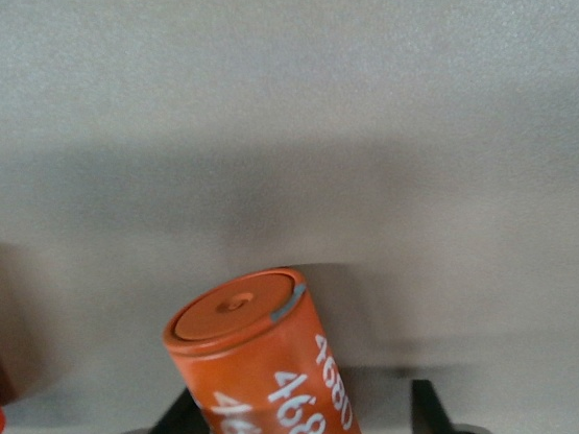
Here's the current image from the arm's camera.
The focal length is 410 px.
Calculate the gripper-frame translation, excluding approach, that aligns the gripper with the orange cylinder seen at 246,344. Give it in centimetres. Use signs: + is right and down. [-1.3, -4.0]
